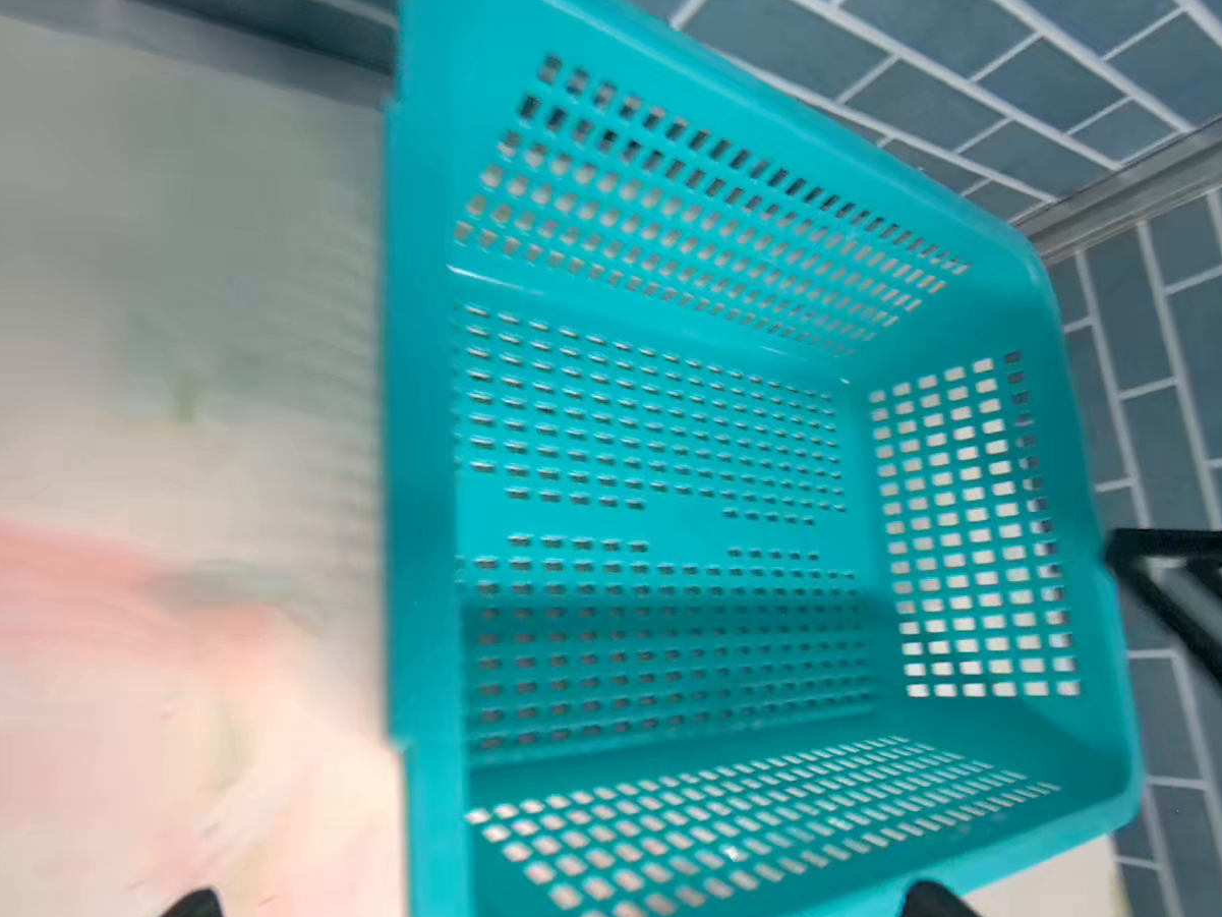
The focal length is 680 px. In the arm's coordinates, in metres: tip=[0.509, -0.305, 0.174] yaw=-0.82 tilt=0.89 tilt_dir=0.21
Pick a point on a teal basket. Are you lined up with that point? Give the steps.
Teal basket: at (757, 655)
Going straight down, the gripper lands at: (425, 837)
Error right in the picture ≈ 0.212 m
Error up in the picture ≈ 0.044 m
Picture right, in the arm's axes = (cos(yaw), sin(yaw)) = (cos(-0.82), sin(-0.82)) = (0.682, -0.731)
Picture up, in the arm's axes = (-sin(yaw), cos(yaw)) = (0.731, 0.682)
Move = error right × picture right + error up × picture up = 0.212 × (0.682, -0.731) + 0.044 × (0.731, 0.682) = (0.177, -0.125) m
New position = tip + move = (0.509, -0.305) + (0.177, -0.125) = (0.686, -0.430) m
Distance to move = √(0.177² + (-0.125)²) = 0.217 m
Lined up (within 0.02 m)? 0.217 ≥ 0.02, so no
